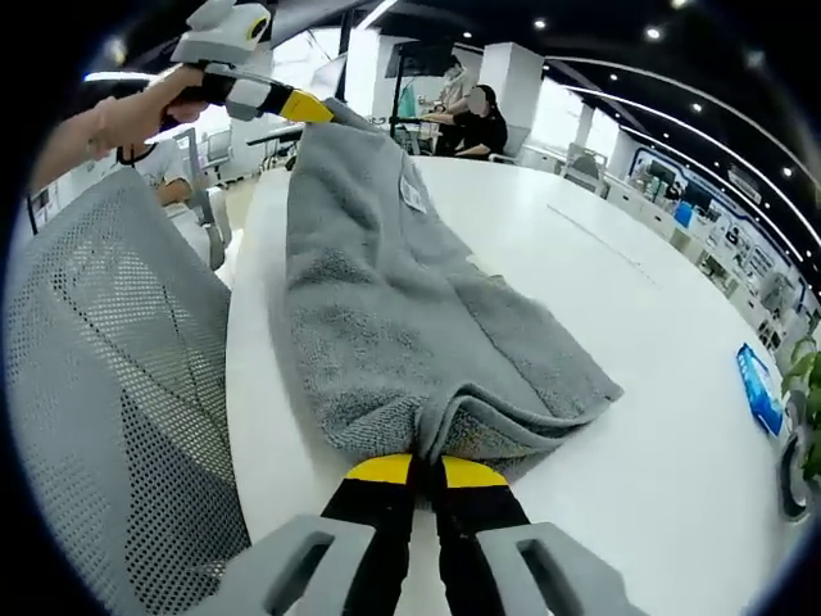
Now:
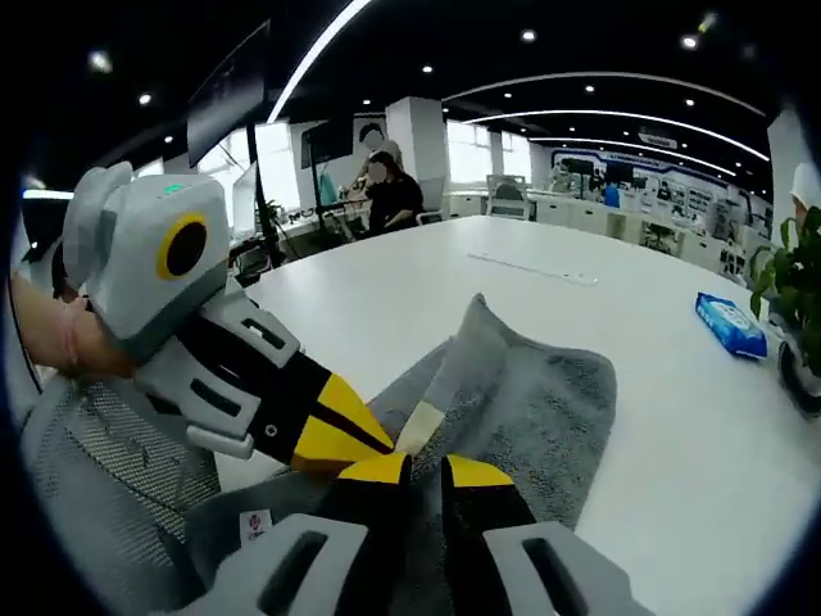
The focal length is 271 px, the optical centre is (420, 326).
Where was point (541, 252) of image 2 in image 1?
[616, 232]
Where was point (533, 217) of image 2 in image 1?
[604, 198]
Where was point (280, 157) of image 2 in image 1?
[366, 60]
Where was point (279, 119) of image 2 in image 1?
[370, 28]
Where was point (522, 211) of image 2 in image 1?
[594, 188]
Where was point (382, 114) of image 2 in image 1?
[481, 51]
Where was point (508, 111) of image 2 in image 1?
[608, 91]
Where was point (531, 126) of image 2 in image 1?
[627, 115]
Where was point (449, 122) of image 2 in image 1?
[546, 80]
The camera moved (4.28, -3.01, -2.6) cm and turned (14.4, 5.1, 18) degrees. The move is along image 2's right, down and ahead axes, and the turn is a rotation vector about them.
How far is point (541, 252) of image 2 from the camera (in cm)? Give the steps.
In image 1: (616, 232)
Lens distortion: too large to triangulate
Estimated depth ≈ 61.0 cm
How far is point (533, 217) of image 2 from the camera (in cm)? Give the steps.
In image 1: (604, 198)
Lens distortion: too large to triangulate
Estimated depth ≈ 256.8 cm
